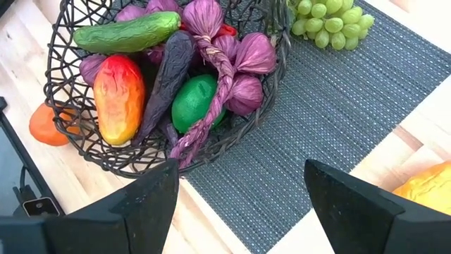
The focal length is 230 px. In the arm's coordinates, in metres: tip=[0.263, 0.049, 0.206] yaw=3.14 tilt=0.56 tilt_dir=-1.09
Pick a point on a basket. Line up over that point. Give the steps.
Basket: pixel (252, 15)
Going straight down, the gripper lands at: (275, 162)
Error right in the image ~ -0.023 m
Error up in the image ~ 0.206 m
Image right, in the arm's axes = (cos(yaw), sin(yaw)) = (cos(3.14), sin(3.14)) = (-1.000, 0.002)
Image up, in the arm's axes = (-sin(yaw), cos(yaw)) = (-0.002, -1.000)
Move = error right * image right + error up * image up = -0.023 * (-1.000, 0.002) + 0.206 * (-0.002, -1.000) = (0.023, -0.206) m
New position = tip + move = (0.263, 0.049) + (0.023, -0.206) = (0.286, -0.157) m
Length of the move = sqrt(0.023**2 + (-0.206)**2) = 0.207 m
Already lined up (within 0.02 m)? 0.207 >= 0.02, so no
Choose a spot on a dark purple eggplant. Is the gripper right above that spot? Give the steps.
Dark purple eggplant: pixel (180, 43)
Going straight down, the gripper lands at: (275, 162)
Error right in the image ~ -0.078 m
Error up in the image ~ 0.116 m
Image right, in the arm's axes = (cos(yaw), sin(yaw)) = (cos(3.14), sin(3.14)) = (-1.000, 0.002)
Image up, in the arm's axes = (-sin(yaw), cos(yaw)) = (-0.002, -1.000)
Move = error right * image right + error up * image up = -0.078 * (-1.000, 0.002) + 0.116 * (-0.002, -1.000) = (0.078, -0.116) m
New position = tip + move = (0.263, 0.049) + (0.078, -0.116) = (0.341, -0.067) m
Length of the move = sqrt(0.078**2 + (-0.116)**2) = 0.140 m
Lined up (within 0.02 m)? 0.140 >= 0.02, so no
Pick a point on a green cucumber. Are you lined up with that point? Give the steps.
Green cucumber: pixel (127, 36)
Going straight down, the gripper lands at: (275, 162)
Error right in the image ~ -0.163 m
Error up in the image ~ 0.153 m
Image right, in the arm's axes = (cos(yaw), sin(yaw)) = (cos(3.14), sin(3.14)) = (-1.000, 0.002)
Image up, in the arm's axes = (-sin(yaw), cos(yaw)) = (-0.002, -1.000)
Move = error right * image right + error up * image up = -0.163 * (-1.000, 0.002) + 0.153 * (-0.002, -1.000) = (0.163, -0.153) m
New position = tip + move = (0.263, 0.049) + (0.163, -0.153) = (0.426, -0.104) m
Length of the move = sqrt(0.163**2 + (-0.153)**2) = 0.224 m
Lined up (within 0.02 m)? 0.224 >= 0.02, so no
